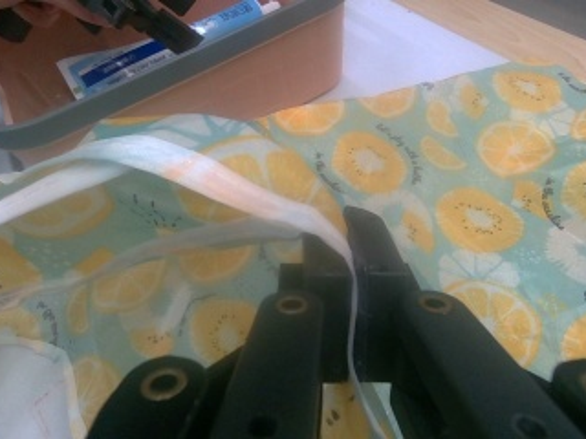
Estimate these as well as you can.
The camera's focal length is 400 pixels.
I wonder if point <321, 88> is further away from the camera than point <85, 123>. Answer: yes
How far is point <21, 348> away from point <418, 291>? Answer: approx. 228 millimeters
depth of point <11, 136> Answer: approx. 228 millimeters
